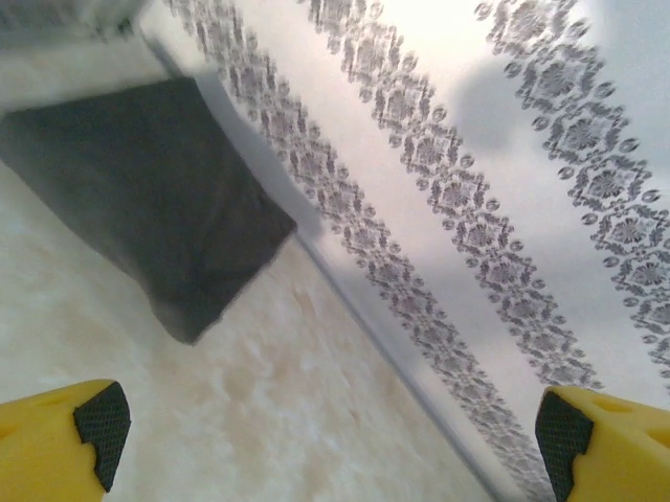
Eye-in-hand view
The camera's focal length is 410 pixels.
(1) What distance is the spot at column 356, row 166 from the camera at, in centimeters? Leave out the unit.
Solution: 49.2
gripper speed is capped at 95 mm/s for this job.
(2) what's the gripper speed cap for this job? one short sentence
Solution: the gripper speed is capped at 95 mm/s.
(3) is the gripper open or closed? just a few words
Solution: it's wide open
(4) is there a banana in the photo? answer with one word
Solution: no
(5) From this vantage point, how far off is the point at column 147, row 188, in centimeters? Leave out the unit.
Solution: 33.8
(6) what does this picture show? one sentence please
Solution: a dark piece of fabric lies on a pale mottled surface next to a white area with rows of ornate grey patterning, with yellow gripper fingers at the bottom corners.
